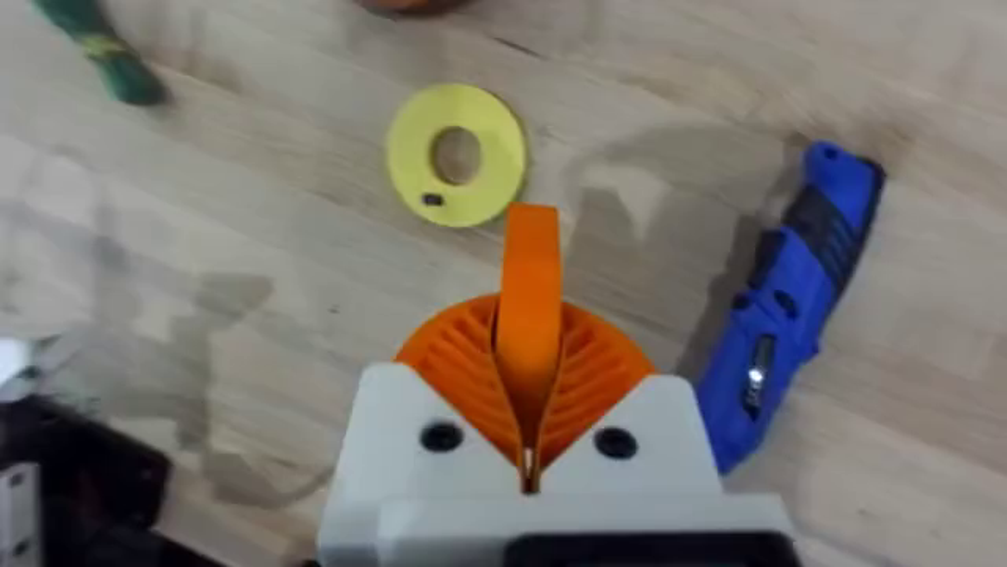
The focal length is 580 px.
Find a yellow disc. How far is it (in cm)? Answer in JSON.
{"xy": [446, 107], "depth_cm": 35.7}
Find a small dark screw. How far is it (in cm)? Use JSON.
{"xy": [442, 435], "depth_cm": 14.0}
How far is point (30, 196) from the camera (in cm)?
43.2
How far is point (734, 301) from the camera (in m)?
0.345
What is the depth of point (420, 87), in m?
0.372
